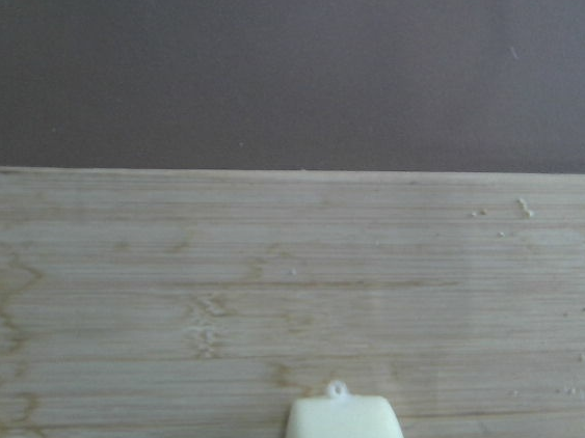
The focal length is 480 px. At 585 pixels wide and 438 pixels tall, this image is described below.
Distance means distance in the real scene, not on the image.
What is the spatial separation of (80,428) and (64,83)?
0.388 ft

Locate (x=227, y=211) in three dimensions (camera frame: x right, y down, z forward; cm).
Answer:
(-2.2, -0.3, 16.2)

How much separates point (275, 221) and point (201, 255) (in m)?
0.028

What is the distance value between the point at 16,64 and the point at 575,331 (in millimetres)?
222

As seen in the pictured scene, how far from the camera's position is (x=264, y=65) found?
6.90 inches

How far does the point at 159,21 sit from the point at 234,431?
146 millimetres

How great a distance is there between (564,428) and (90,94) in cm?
21.1

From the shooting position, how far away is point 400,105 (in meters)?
0.180

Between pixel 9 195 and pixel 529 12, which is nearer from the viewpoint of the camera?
pixel 9 195

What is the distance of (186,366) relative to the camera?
16.4cm

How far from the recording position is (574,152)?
187 millimetres

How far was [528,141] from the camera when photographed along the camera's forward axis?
0.185m

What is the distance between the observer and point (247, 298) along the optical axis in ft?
0.538

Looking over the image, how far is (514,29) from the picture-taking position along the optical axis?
18.2 cm

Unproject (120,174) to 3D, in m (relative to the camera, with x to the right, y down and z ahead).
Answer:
(-0.057, -0.015, 0.158)

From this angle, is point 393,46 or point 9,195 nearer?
point 9,195

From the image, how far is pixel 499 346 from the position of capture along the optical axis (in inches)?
6.83

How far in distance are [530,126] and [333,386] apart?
0.124 metres

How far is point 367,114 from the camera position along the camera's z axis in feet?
0.589

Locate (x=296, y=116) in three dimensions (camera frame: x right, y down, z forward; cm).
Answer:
(0.2, -3.8, 17.7)
